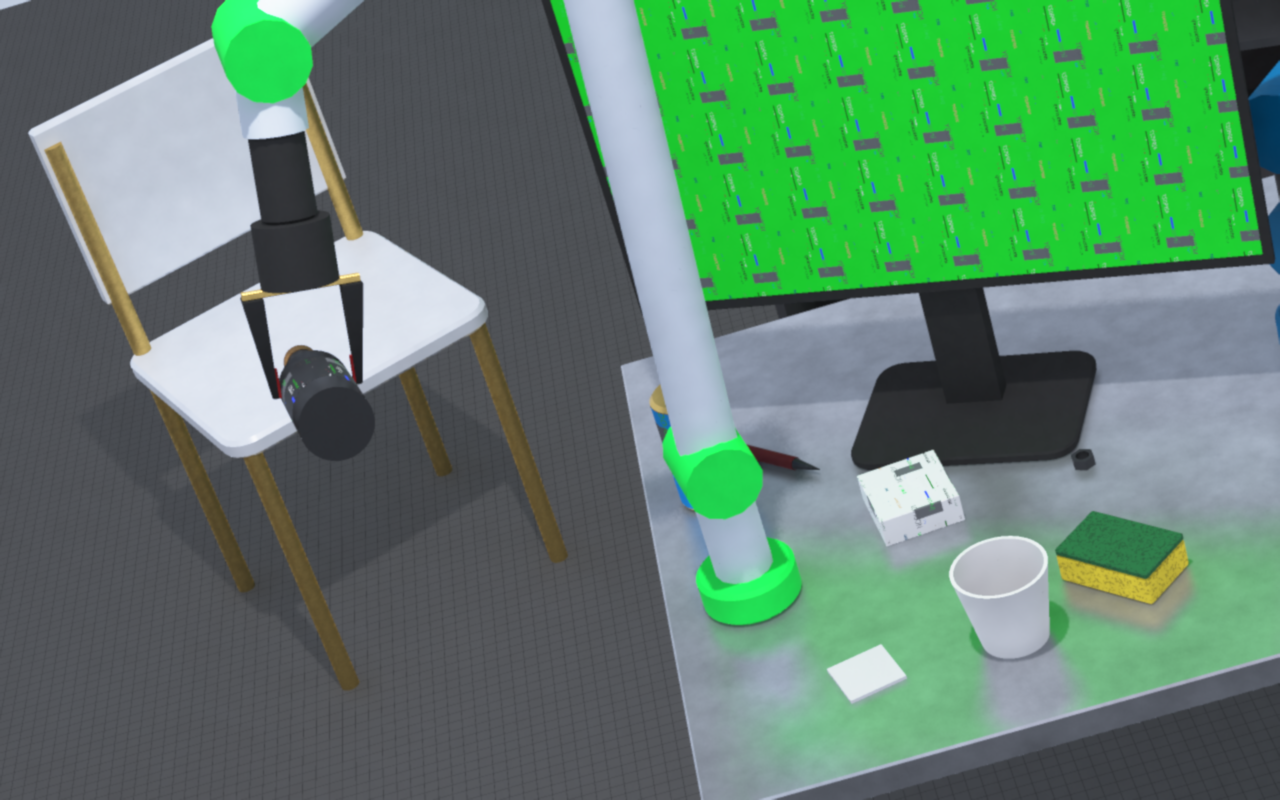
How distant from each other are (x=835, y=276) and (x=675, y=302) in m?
0.324

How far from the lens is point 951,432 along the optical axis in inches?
98.32

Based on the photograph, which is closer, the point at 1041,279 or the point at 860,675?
the point at 860,675

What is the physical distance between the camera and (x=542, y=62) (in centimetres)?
561.8

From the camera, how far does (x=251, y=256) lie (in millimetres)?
5220

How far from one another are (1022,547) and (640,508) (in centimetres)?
191.0

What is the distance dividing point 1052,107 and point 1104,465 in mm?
337

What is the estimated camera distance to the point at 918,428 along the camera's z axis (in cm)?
251.8

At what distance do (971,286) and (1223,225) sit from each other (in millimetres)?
242

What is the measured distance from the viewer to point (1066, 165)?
233.9 cm

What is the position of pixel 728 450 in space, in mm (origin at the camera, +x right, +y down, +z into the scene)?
(76, 43, 2261)

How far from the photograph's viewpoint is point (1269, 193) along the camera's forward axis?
271.9 centimetres

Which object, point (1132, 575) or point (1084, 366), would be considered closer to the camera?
point (1132, 575)

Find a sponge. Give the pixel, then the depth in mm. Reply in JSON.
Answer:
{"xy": [1122, 556], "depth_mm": 2231}

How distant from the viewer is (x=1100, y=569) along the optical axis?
7.342 feet

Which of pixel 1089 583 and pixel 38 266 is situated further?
pixel 38 266

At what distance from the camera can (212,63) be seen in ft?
12.761

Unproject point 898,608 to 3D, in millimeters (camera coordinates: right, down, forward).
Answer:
(227, 183, 2311)

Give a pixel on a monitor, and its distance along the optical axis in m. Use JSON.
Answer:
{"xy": [949, 177], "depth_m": 2.379}
